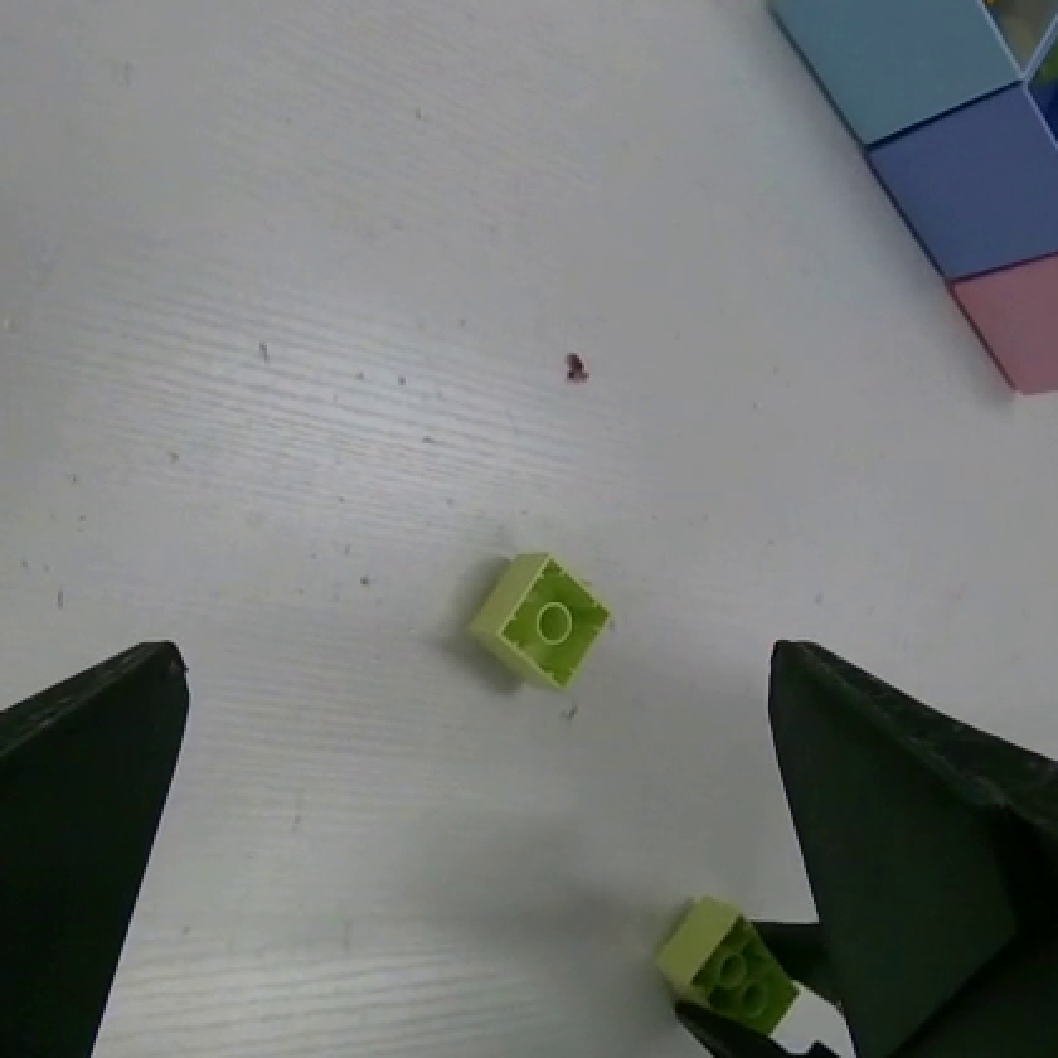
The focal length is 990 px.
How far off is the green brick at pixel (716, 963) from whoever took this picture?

About 34.0 cm

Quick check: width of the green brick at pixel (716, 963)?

About 3.2 cm

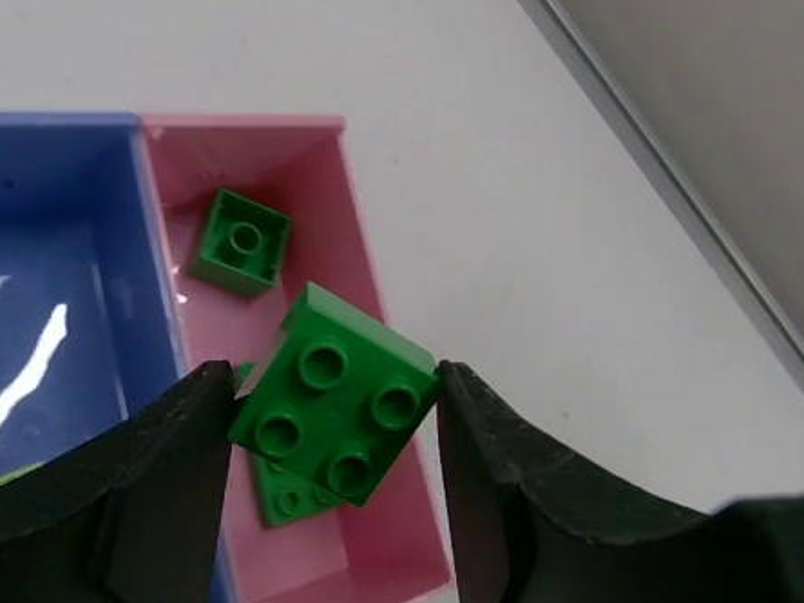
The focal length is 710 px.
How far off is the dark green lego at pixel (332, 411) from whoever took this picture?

About 13.2 cm

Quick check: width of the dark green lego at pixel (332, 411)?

About 3.0 cm

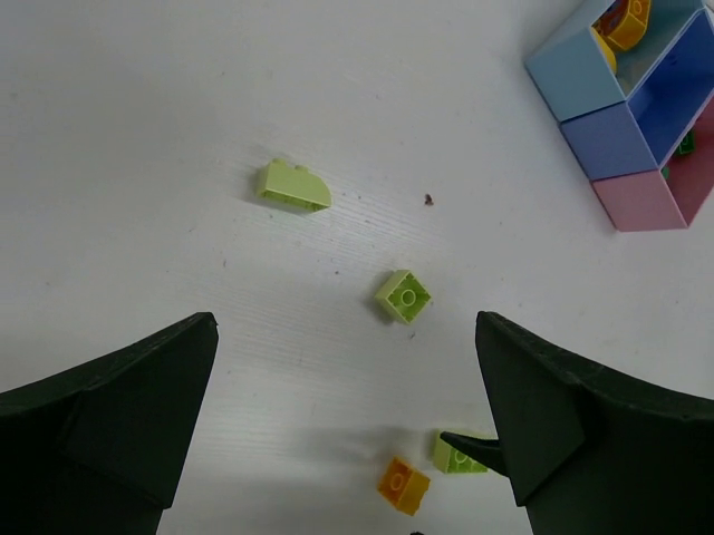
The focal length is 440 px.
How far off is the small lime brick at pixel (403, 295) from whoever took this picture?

About 35.4 cm

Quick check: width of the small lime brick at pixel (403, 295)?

About 3.6 cm

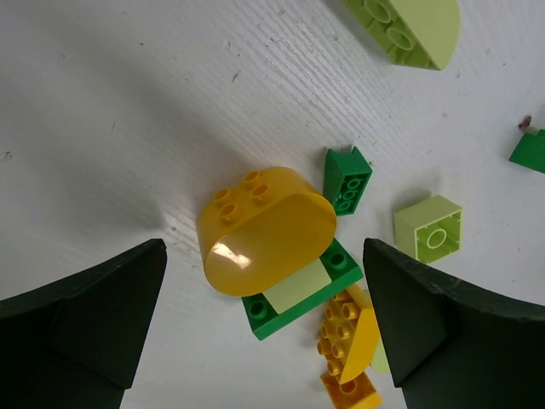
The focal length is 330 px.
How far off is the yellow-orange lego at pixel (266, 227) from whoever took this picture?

About 13.9 cm

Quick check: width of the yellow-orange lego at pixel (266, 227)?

About 5.6 cm

